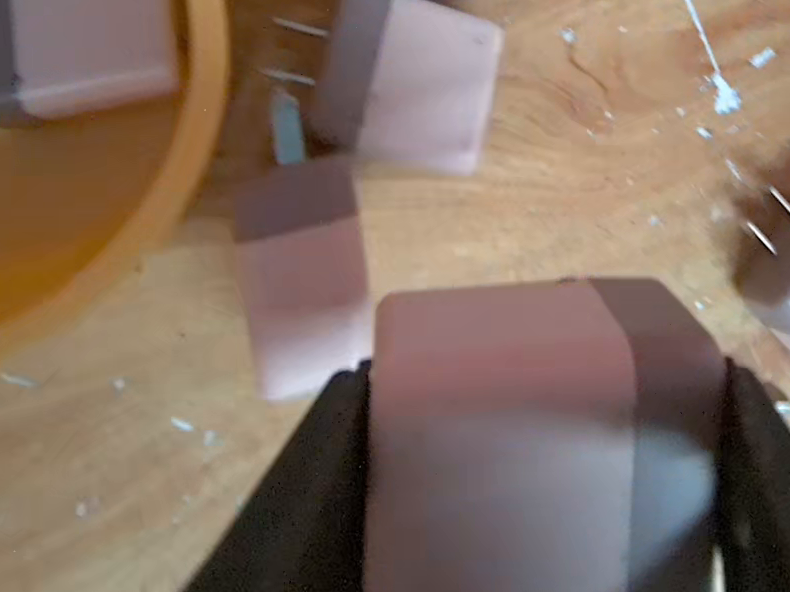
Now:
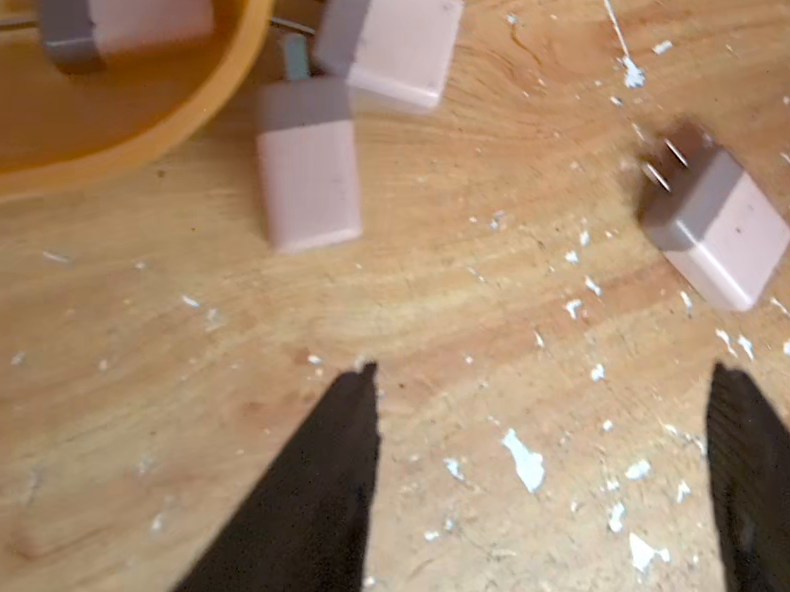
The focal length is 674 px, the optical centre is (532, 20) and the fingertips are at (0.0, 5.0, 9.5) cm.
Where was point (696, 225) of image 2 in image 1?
out of view
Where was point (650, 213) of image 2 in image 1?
[753, 282]
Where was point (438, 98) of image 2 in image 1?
[476, 155]
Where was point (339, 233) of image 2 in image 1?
[343, 364]
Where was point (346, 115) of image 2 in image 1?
[352, 209]
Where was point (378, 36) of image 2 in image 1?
[392, 88]
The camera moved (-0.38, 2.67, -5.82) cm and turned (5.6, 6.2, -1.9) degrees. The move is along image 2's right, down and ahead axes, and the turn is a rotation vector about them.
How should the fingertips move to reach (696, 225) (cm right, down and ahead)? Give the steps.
Match in image 1: out of view, so can't triangulate
Depth: about 24.9 cm
Right of the camera: about 6.0 cm
Down from the camera: about 7.1 cm
From the fingertips = (right, down, depth) - fingertips = (6.0, 7.1, 24.9) - (0.0, 5.0, 9.5) = (6.0, 2.1, 15.4) cm
Between the fingers? no
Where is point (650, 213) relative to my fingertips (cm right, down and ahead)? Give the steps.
Match in image 1: (753, 282)
Lens distortion: small
With the camera's turn undone = (753, 282) rotated by (-5.6, -6.2, 1.9) degrees = (673, 358)
Parallax in y = 358 - 213 = 145 px
Pixels from centre = 358 - 20 = 338 px
Depth = (focal length * move down - pixels from centre * move ahead) / parallax = (674 * 2.67 - 338 * (-5.82)) / 145 = (1799.58 - (-1967.16)) / 145 = 3766.74 / 145 = 26.0 cm
Right of the camera: about 4.5 cm
Down from the camera: about 7.0 cm
From the fingertips = (right, down, depth) - fingertips = (4.5, 7.0, 26.0) - (0.0, 5.0, 9.5) = (4.5, 2.0, 16.5) cm
Between the fingers? no
